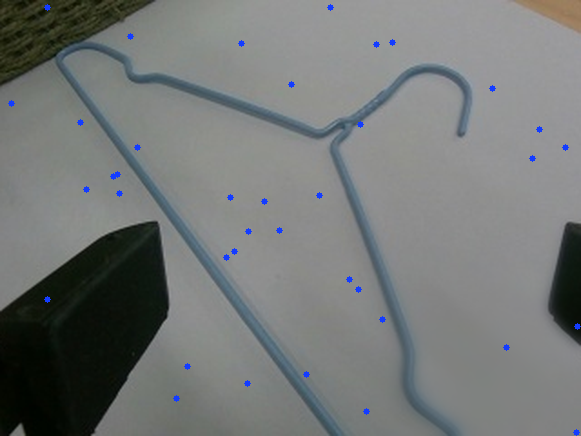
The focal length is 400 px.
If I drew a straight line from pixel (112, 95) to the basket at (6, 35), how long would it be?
8.0 centimetres
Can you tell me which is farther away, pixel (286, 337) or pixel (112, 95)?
Pixel (112, 95)
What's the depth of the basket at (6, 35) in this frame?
28.2 centimetres
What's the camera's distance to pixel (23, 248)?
23.5 centimetres
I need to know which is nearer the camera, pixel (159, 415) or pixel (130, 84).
Pixel (159, 415)
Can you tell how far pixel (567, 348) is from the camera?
17.6 centimetres
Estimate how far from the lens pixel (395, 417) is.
17.4 centimetres
